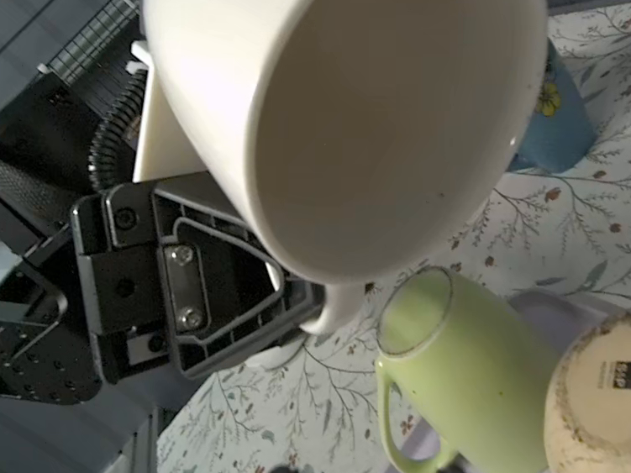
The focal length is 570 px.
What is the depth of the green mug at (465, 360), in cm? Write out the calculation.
Real size: about 9.2 cm
Opposite edges: (460, 452), (471, 280)
Apparent size = sqrt((471 - 460)^2 + (452 - 280)^2) = 172 px
Depth = focal length * real size / apparent size = 570 * 9.2 / 172 = 30.5 cm
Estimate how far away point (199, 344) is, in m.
0.19
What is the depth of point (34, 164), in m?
0.24
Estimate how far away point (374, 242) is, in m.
0.14
